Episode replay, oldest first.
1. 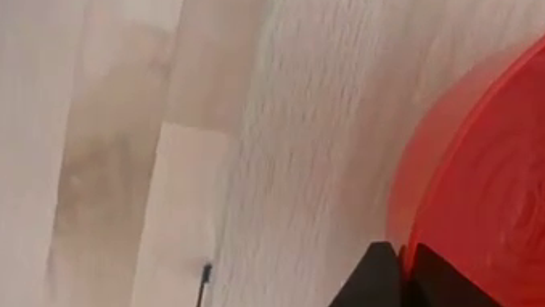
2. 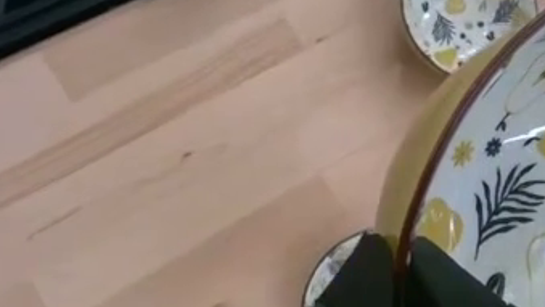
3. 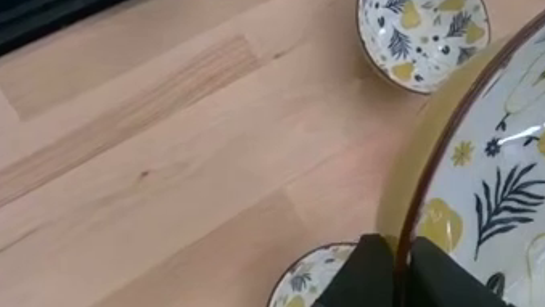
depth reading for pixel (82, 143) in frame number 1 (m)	0.30
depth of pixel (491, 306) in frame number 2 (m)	0.07
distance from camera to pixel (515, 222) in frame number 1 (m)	0.14
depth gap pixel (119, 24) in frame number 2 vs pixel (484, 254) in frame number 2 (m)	0.29
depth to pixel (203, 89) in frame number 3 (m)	0.44
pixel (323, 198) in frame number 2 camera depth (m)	0.43
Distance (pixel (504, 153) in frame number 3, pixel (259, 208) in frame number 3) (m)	0.30
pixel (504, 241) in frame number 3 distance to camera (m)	0.14
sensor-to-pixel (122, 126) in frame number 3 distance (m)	0.42
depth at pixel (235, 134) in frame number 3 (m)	0.44
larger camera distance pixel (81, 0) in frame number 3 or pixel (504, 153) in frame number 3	pixel (81, 0) in frame number 3
